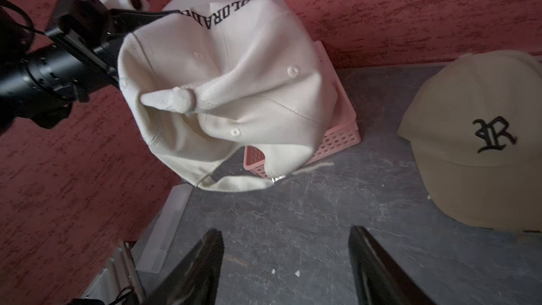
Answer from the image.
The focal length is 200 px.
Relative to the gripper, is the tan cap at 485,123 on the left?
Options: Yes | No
No
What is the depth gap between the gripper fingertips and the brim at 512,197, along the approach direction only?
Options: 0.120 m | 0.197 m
0.120 m
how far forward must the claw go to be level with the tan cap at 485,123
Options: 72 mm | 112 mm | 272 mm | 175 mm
175 mm
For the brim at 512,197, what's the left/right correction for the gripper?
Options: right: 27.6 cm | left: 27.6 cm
right: 27.6 cm
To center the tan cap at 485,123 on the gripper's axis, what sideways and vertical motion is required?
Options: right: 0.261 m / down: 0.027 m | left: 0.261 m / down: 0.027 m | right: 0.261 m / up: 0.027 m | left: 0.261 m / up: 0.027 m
right: 0.261 m / down: 0.027 m
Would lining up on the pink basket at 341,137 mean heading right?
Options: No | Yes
Yes
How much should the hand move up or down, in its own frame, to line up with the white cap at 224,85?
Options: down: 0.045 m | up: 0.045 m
up: 0.045 m
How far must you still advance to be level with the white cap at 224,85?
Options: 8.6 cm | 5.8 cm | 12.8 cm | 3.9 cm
8.6 cm
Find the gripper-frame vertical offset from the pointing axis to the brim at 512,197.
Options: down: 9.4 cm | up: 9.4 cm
down: 9.4 cm
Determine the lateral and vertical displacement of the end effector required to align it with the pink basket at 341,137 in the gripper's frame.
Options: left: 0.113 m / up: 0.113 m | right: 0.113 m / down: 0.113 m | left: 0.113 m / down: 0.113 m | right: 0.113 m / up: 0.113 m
right: 0.113 m / down: 0.113 m
